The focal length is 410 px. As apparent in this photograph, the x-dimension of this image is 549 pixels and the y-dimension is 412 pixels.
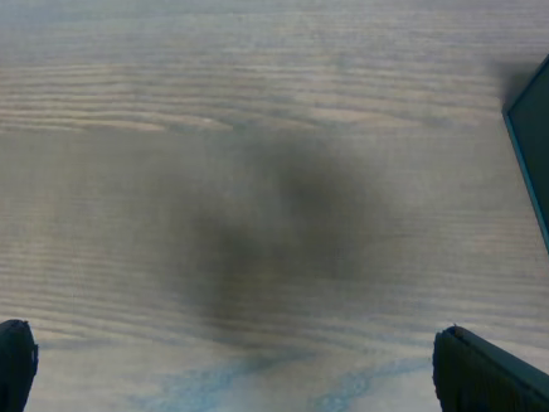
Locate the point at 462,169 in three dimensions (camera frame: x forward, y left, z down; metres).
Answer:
(0.337, -0.147, -0.029)

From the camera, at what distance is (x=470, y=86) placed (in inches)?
14.56

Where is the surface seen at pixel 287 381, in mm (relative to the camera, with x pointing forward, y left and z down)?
(276, -8, 117)

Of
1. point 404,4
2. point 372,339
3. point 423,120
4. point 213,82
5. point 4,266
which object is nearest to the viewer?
point 372,339

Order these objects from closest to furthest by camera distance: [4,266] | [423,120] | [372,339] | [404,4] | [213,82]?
[372,339] → [4,266] → [423,120] → [213,82] → [404,4]

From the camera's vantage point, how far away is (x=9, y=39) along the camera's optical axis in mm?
414

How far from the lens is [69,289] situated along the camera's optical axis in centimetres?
30.3

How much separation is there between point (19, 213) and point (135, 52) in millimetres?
192

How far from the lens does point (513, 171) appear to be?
0.34m

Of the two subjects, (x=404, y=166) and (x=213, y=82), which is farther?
(x=213, y=82)

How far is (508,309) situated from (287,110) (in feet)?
0.74

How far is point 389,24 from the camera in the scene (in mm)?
402

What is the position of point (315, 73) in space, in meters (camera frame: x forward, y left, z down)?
(0.380, -0.037, -0.122)

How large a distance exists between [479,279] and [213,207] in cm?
20.1

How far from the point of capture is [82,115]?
14.53 inches

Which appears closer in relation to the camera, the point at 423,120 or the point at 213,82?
the point at 423,120

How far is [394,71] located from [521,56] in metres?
0.11

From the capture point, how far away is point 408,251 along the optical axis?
311mm

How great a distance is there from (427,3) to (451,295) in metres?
0.29

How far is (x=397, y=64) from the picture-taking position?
1.252ft

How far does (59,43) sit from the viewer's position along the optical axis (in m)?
0.41

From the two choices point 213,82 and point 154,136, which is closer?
point 154,136

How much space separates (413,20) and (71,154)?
1.134ft
